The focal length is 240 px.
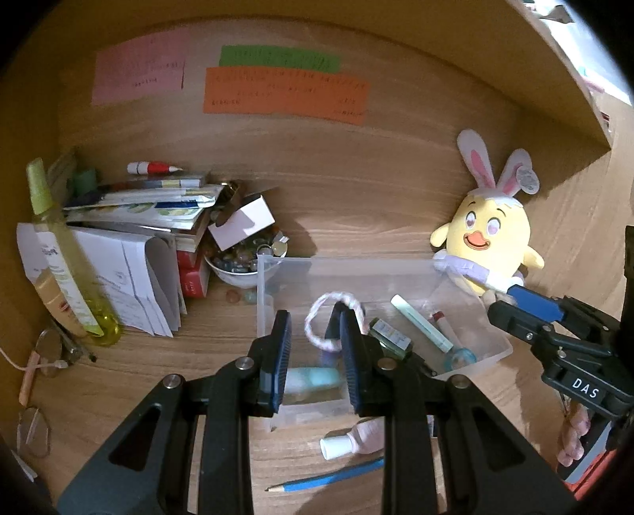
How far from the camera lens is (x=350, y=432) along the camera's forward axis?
185 millimetres

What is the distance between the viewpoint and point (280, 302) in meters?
0.30

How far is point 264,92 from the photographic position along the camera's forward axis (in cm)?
24.3

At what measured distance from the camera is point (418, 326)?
0.29m

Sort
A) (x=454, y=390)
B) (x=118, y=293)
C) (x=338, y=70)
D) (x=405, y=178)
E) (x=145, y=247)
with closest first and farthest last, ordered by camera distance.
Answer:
1. (x=454, y=390)
2. (x=145, y=247)
3. (x=118, y=293)
4. (x=338, y=70)
5. (x=405, y=178)

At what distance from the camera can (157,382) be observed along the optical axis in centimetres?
18.6

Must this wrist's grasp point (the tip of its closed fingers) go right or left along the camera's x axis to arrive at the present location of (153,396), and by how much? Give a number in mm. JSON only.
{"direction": "left", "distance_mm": 52}

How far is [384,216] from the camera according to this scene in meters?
0.39

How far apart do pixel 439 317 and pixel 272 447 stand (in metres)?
0.26

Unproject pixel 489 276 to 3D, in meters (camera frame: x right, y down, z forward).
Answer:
(0.250, 0.029, 0.288)

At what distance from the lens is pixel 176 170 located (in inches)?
10.12

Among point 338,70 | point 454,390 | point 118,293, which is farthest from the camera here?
point 338,70

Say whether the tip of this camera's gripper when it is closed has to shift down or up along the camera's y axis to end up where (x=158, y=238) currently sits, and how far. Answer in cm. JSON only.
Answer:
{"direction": "up", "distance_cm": 5.1}

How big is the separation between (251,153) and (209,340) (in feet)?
0.77

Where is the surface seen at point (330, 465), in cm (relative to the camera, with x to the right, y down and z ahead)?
(1.2, 18.4, 15.6)

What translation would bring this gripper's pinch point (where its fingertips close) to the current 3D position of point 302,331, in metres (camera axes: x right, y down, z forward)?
(-0.017, 0.054, 0.146)

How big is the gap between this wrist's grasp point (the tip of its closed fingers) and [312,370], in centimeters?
12.0

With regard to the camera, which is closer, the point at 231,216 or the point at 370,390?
the point at 370,390

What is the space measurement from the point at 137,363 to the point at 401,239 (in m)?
0.45

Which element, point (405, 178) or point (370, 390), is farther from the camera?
point (405, 178)

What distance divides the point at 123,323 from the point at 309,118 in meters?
0.35

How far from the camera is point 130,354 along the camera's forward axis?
0.20 meters

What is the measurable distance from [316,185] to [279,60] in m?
0.18

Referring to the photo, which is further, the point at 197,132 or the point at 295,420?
the point at 197,132

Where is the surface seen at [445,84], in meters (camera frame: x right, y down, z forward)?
(0.194, -0.260, 0.262)

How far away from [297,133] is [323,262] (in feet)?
0.55

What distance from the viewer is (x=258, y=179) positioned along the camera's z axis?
31.0 centimetres
